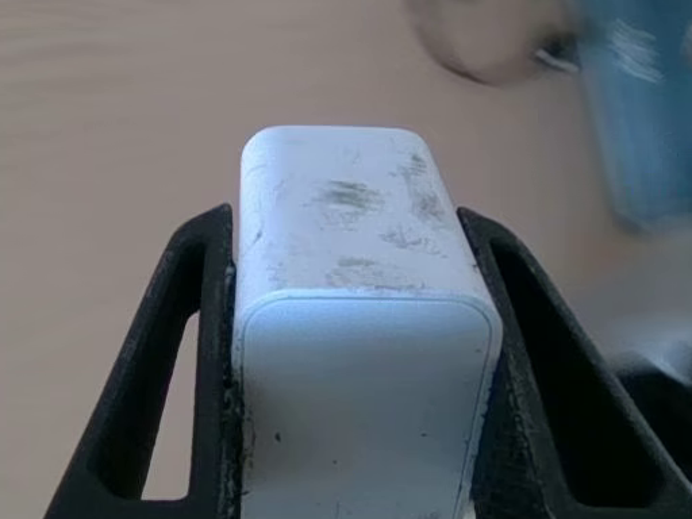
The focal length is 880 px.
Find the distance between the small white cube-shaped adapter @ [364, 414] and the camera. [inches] Approximately 4.1 inches
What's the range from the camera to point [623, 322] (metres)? Approximately 0.821 metres
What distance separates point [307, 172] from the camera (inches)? Approximately 4.7 inches
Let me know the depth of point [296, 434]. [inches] Approximately 4.1 inches
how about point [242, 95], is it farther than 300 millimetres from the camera Yes
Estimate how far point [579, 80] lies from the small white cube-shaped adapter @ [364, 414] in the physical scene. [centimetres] Approximately 82.0 centimetres
